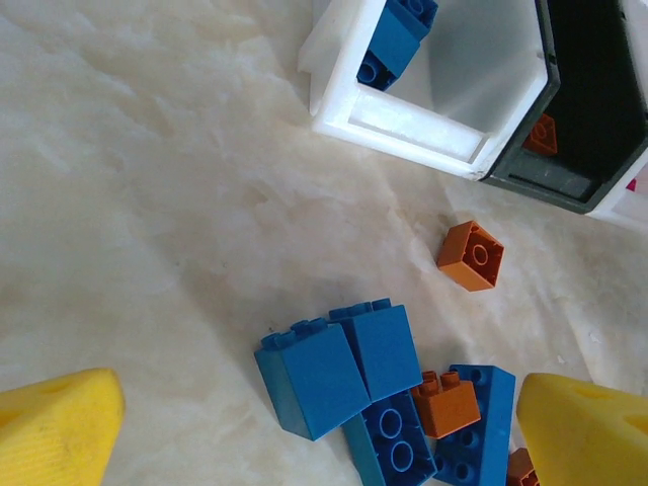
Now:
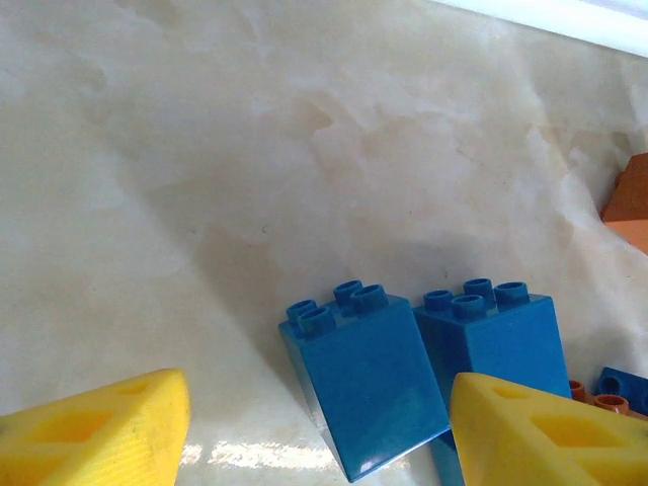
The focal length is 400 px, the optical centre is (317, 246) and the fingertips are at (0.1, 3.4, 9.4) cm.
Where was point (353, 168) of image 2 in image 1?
[281, 228]
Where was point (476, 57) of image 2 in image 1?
[354, 166]
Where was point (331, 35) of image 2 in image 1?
[266, 148]
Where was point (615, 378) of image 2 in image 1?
[455, 368]
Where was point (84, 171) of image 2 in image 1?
[107, 222]
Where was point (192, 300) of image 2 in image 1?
[176, 311]
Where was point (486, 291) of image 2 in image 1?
[367, 305]
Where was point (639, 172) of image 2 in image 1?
[453, 236]
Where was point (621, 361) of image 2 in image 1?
[460, 361]
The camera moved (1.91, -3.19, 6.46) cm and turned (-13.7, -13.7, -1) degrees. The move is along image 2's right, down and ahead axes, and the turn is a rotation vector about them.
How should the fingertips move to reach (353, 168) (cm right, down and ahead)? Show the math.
In image 1: (281, 228)
Lens distortion: small
With the camera's turn undone = (281, 228) rotated by (13.7, 13.7, 1) degrees = (379, 128)
Parallax in y = 128 - 168 = -40 px
Pixels from centre = 128 - 246 = -118 px
Depth = (focal length * move down - pixels from centre * move ahead) / parallax = (400 * (-3.19) - (-118) * 6.46) / (-40) = (-1276 - (-762.28)) / (-40) = -513.72 / (-40) = 12.8 cm
Right of the camera = (x - centre x) * depth / focal length = (353 - 317) * 12.8 / 400 = 1.2 cm
Down from the camera = (y - centre y) * depth / focal length = (168 - 246) * 12.8 / 400 = -2.5 cm
Offset = (right, down, depth) - fingertips = (1.2, -2.5, 12.8) - (0.1, 3.4, 9.4) = (1.1, -5.9, 3.4) cm
Between the fingers? no
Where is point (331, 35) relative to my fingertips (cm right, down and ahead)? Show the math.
In image 1: (266, 148)
Lens distortion: small
With the camera's turn undone = (266, 148) rotated by (13.7, 13.7, 1) degrees = (365, 38)
Parallax in x = 365 - 331 = 34 px
Pixels from centre = 365 - 317 = 48 px
Depth = (focal length * move right - pixels from centre * move ahead) / parallax = (400 * 1.91 - 48 * 6.46) / 34 = (764 - 310.08) / 34 = 453.92 / 34 = 13.4 cm
Right of the camera = (x - centre x) * depth / focal length = (331 - 317) * 13.4 / 400 = 0.5 cm
Down from the camera = (y - centre y) * depth / focal length = (35 - 246) * 13.4 / 400 = -7.1 cm
Offset = (right, down, depth) - fingertips = (0.5, -7.1, 13.4) - (0.1, 3.4, 9.4) = (0.4, -10.5, 4.0) cm
Between the fingers? no
